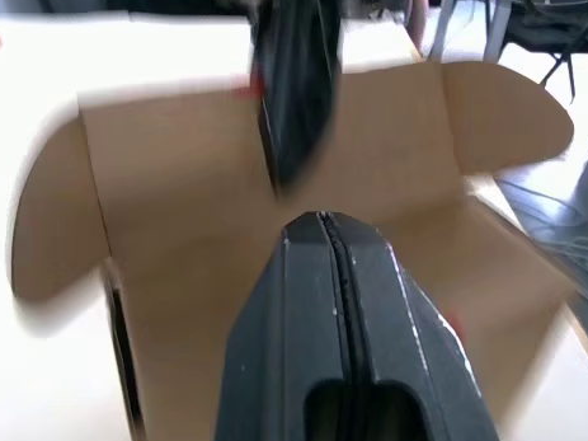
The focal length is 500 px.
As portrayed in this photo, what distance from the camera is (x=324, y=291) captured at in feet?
0.217

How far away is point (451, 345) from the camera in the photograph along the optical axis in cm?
6.4

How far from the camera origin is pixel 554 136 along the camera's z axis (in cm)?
18.7

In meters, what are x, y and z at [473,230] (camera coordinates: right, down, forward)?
(0.068, 0.004, 0.190)

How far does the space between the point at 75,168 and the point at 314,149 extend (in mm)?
74

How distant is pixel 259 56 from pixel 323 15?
0.026 meters

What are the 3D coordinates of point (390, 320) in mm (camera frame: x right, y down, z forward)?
(12, 13, 64)

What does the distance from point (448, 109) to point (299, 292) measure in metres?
0.161

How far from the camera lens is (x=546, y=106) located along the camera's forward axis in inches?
7.41

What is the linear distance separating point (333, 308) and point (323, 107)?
113 mm

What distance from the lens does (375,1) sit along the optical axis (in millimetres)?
164

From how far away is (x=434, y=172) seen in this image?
0.662 feet

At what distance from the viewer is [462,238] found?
18.7 centimetres

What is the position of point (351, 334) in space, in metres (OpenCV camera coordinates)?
(0.007, 0.014, 0.063)

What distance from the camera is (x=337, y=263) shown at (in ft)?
0.239

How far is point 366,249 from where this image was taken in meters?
0.075
